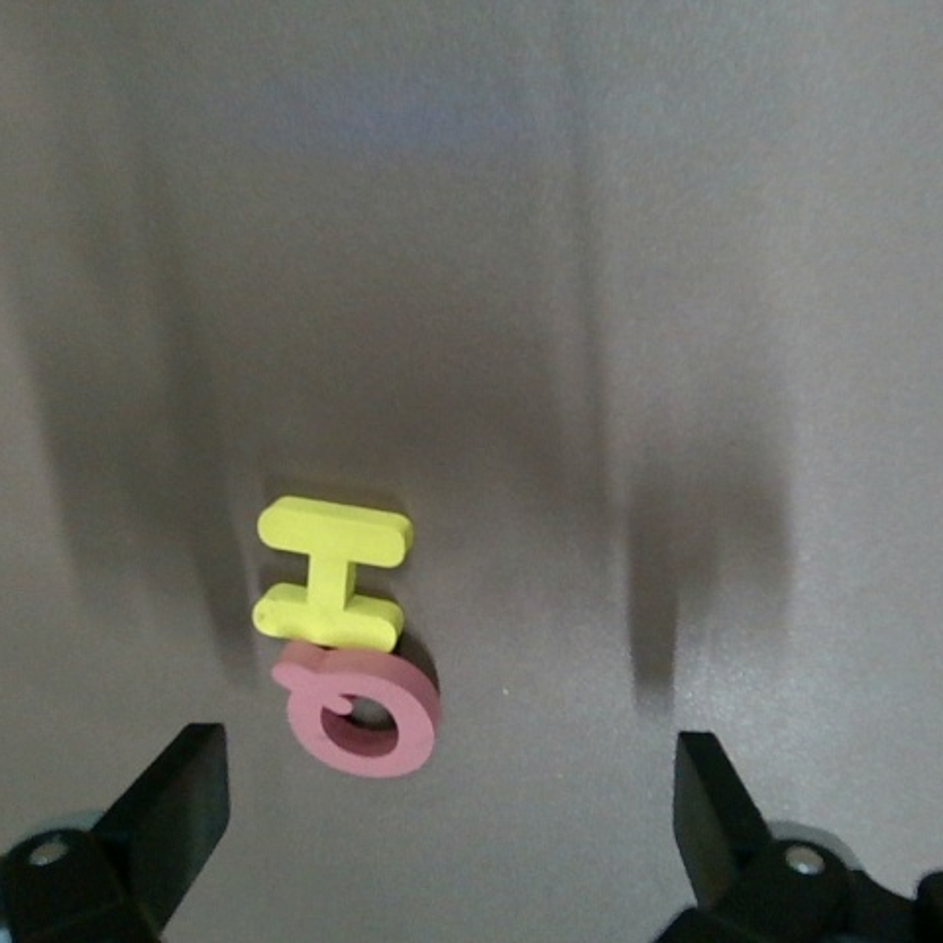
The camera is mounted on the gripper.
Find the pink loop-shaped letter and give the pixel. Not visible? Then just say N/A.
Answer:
358,714
